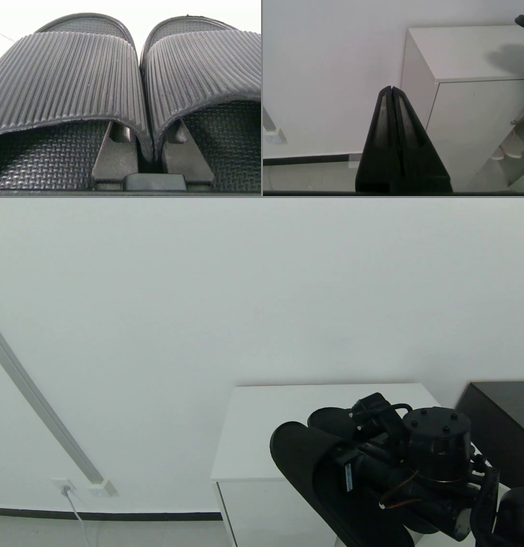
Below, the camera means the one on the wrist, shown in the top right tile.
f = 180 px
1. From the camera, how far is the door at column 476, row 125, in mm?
449
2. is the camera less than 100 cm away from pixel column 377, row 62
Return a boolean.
True
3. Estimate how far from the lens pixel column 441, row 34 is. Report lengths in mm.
504
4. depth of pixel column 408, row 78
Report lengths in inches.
22.0
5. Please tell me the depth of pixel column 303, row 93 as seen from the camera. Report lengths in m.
0.640
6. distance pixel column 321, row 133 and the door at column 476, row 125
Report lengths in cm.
65.2
